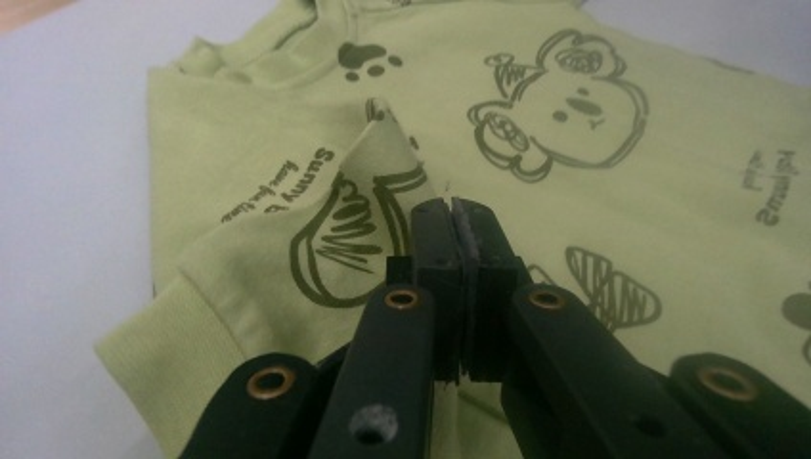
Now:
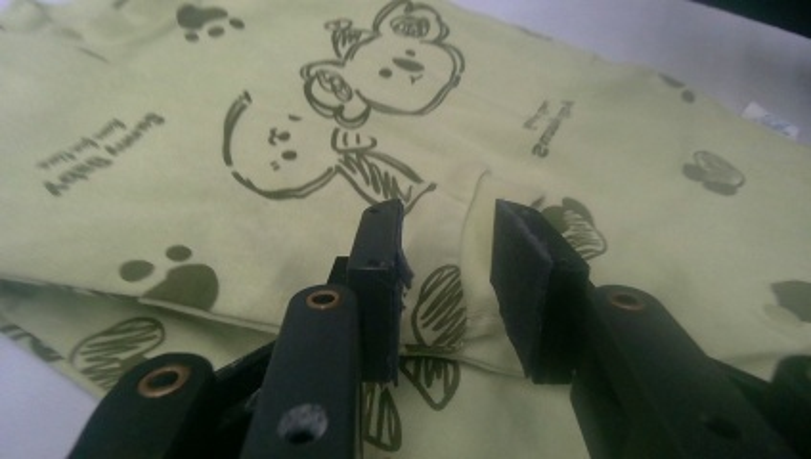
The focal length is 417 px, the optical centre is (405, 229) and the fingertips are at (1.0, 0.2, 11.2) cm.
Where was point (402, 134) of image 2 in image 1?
[592, 193]
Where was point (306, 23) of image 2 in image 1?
[466, 59]
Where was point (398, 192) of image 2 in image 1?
[596, 265]
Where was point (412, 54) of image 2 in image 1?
[585, 93]
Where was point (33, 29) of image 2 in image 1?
[209, 73]
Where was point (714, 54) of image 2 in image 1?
out of view
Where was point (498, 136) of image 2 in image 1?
[710, 198]
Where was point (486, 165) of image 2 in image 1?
[698, 234]
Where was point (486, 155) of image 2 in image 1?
[696, 222]
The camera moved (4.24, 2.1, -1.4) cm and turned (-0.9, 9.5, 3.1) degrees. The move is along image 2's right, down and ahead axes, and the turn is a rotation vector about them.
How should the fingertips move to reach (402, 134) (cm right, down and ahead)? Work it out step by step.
Same point in image 1: (592, 193)
Lens distortion: small
Without the rotation = (592, 193) rotated by (0.9, -9.5, -3.1) degrees = (512, 181)
Shift in x = 512 - 402 = 110 px
Pixels from centre = 512 - 405 = 107 px
Depth = (focal length * move right - pixels from centre * move ahead) / shift = (417 * 4.24 - 107 * (-1.4)) / 110 = (1768.08 - (-149.8)) / 110 = 1917.88 / 110 = 17.4 cm
Right of the camera = (x - centre x) * depth / focal length = (402 - 405) * 17.4 / 417 = -0.1 cm
Down from the camera = (y - centre y) * depth / focal length = (134 - 229) * 17.4 / 417 = -4.0 cm
From the fingertips = (right, down, depth) - fingertips = (-0.1, -4.0, 17.4) - (1.0, 0.2, 11.2) = (-1.1, -4.2, 6.2) cm
Between the fingers? no
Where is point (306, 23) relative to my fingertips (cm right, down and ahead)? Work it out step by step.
Same point in image 1: (466, 59)
Lens distortion: small
Without the rotation = (466, 59) rotated by (0.9, -9.5, -3.1) degrees = (387, 52)
Shift in x = 387 - 306 = 81 px
Pixels from centre = 387 - 405 = -18 px
Depth = (focal length * move right - pixels from centre * move ahead) / shift = (417 * 4.24 - (-18) * (-1.4)) / 81 = (1768.08 - 25.2) / 81 = 1742.88 / 81 = 21.5 cm
Right of the camera = (x - centre x) * depth / focal length = (306 - 405) * 21.5 / 417 = -5.1 cm
Down from the camera = (y - centre y) * depth / focal length = (23 - 229) * 21.5 / 417 = -10.6 cm
From the fingertips = (right, down, depth) - fingertips = (-5.1, -10.6, 21.5) - (1.0, 0.2, 11.2) = (-6.1, -10.8, 10.3) cm
Between the fingers? no
